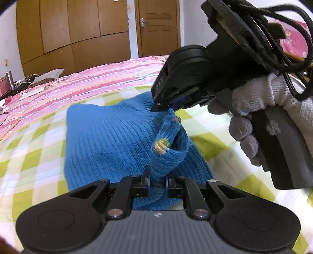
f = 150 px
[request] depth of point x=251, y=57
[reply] 67 mm
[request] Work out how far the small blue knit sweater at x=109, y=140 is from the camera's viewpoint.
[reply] 179 mm
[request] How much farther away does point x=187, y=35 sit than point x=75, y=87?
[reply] 1782 mm
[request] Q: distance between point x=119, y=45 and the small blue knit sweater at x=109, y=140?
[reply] 2074 mm
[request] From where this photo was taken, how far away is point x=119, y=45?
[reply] 1734 mm
